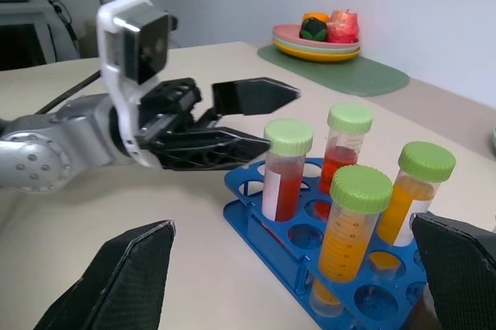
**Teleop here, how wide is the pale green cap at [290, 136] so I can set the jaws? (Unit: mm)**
33 mm.

